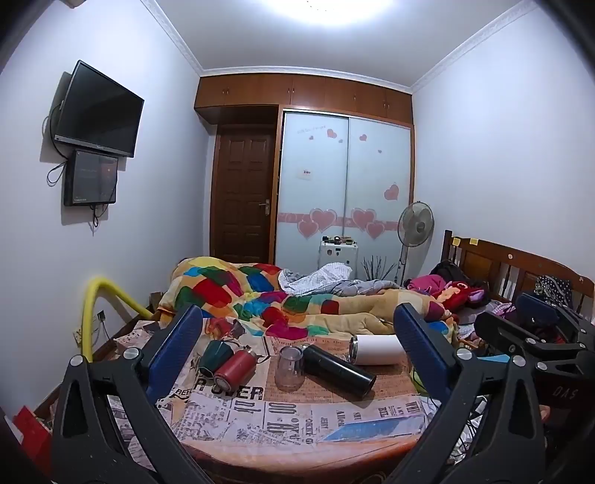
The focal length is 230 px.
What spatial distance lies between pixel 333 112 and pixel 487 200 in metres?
1.781

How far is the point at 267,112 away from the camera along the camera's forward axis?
7.874ft

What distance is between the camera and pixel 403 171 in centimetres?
235.0

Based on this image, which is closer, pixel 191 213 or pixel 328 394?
pixel 328 394

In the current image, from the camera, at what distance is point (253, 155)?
2.892 metres

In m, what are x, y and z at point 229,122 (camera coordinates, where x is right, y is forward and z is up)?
(-0.926, 2.712, 1.595)

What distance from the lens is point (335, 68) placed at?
2021mm

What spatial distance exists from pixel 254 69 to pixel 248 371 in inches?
109.71

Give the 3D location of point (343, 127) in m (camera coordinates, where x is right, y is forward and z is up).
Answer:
(0.504, 2.273, 1.239)

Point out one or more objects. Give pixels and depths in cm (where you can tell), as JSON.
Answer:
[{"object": "clear cup", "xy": [289, 367]}, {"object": "newsprint cloth", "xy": [260, 413], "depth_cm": 37.2}, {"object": "black flask", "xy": [338, 368], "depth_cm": 46.2}]

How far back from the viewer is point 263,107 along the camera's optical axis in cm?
222.9

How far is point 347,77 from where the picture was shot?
2103 millimetres

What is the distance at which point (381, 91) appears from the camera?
7.102 ft

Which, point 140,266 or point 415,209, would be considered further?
point 415,209

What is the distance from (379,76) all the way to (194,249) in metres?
3.119

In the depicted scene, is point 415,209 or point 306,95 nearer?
point 415,209

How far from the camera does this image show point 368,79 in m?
2.109

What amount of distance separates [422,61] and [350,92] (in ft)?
3.046
